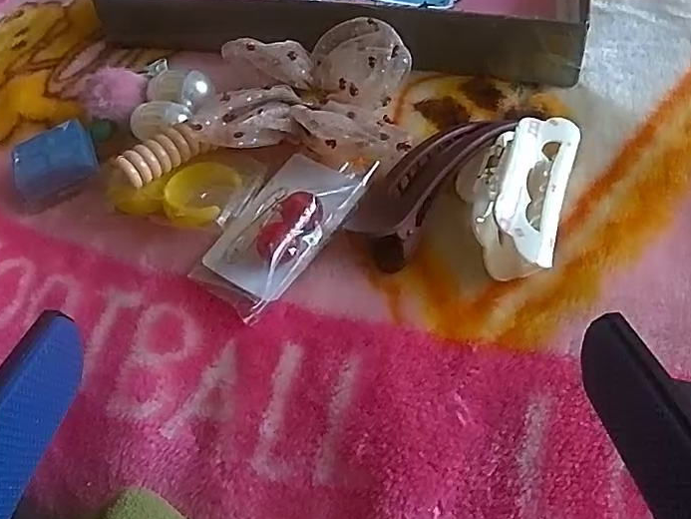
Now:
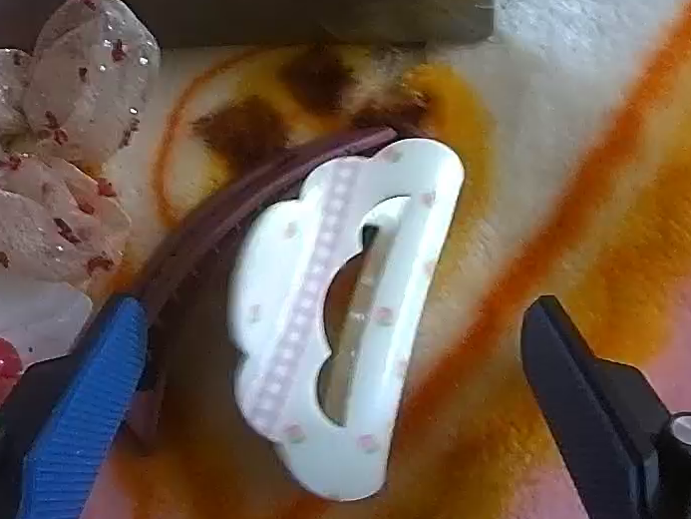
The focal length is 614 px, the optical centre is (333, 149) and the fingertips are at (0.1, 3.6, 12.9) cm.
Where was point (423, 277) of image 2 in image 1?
[566, 177]
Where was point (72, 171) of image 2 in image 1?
[362, 109]
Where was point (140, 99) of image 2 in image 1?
[397, 81]
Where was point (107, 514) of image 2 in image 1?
[369, 303]
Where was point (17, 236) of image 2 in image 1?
[340, 134]
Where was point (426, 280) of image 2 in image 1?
[566, 179]
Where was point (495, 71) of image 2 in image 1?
[578, 100]
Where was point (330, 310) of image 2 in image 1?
[529, 183]
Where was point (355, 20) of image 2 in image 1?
[504, 65]
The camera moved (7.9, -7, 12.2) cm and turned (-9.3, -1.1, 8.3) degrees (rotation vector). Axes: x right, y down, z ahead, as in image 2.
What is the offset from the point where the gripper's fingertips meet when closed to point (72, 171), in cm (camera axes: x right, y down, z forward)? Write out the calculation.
In image 1: (362, 109)
Lens distortion: significant, but it mostly cancels in the depth
With the camera's turn undone = (362, 109) rotated by (9.3, 1.1, -8.3) degrees = (361, 2)
Parallax in x = 361 - 72 = 289 px
Pixels from centre = 361 - 333 = 28 px
Depth = (focal length * move right - pixels from centre * move ahead) / parallax = (614 * 7.9 - 28 * 12.2) / 289 = (4850.6 - 341.6) / 289 = 4509 / 289 = 15.6 cm
Right of the camera: about -7.1 cm
Down from the camera: about 0.6 cm
Offset = (right, down, depth) - fingertips = (-7.1, 0.6, 15.6) - (0.1, 3.6, 12.9) = (-7.2, -3.0, 2.7) cm
Would the fingertips close on that exact spot? no
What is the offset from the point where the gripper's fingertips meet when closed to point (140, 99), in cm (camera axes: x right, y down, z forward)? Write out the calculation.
In image 1: (397, 81)
Lens distortion: small
With the camera's turn undone = (397, 81) rotated by (9.3, 1.1, -8.3) degrees = (393, -32)
Parallax in x = 393 - 140 = 253 px
Pixels from centre = 393 - 333 = 60 px
Depth = (focal length * move right - pixels from centre * move ahead) / parallax = (614 * 7.9 - 60 * 12.2) / 253 = (4850.6 - 732) / 253 = 4118.6 / 253 = 16.3 cm
Right of the camera: about -5.3 cm
Down from the camera: about -1.4 cm
Offset = (right, down, depth) - fingertips = (-5.3, -1.4, 16.3) - (0.1, 3.6, 12.9) = (-5.4, -5.0, 3.4) cm
Would the fingertips close on that exact spot? no
